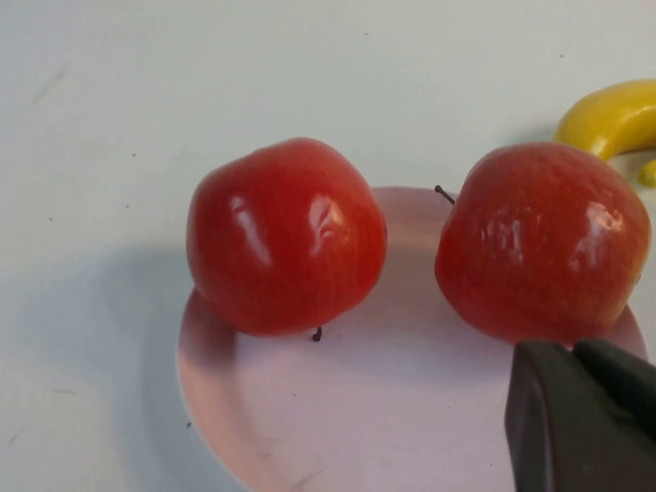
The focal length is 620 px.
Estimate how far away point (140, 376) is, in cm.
26.1
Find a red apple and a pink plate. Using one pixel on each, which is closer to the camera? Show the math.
Red apple: pixel (545, 240), depth ≈ 19.6 cm
Pink plate: pixel (391, 405), depth ≈ 24.6 cm
Comparison: 19.6 < 24.6
Closer to the camera: red apple
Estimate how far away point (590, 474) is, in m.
0.069
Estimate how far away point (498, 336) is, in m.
0.223
